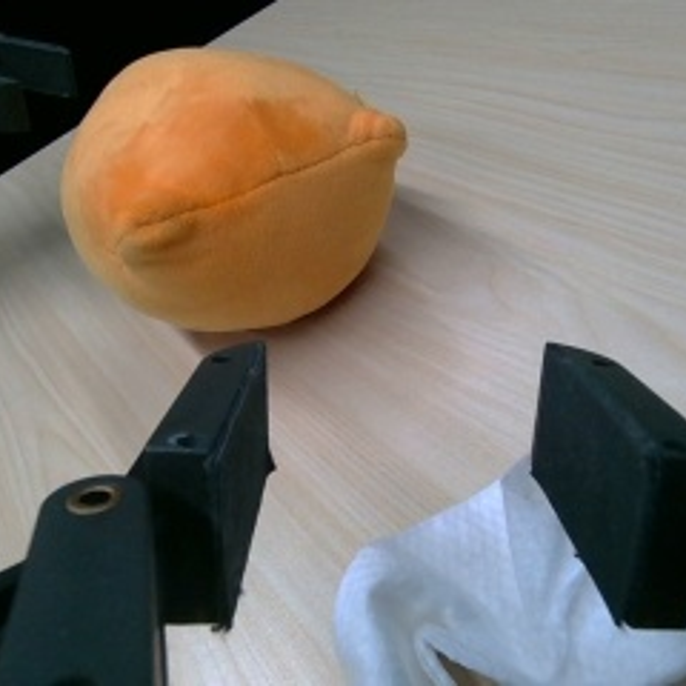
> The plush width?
Roughly 117 millimeters.
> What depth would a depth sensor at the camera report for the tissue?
Roughly 158 millimeters.
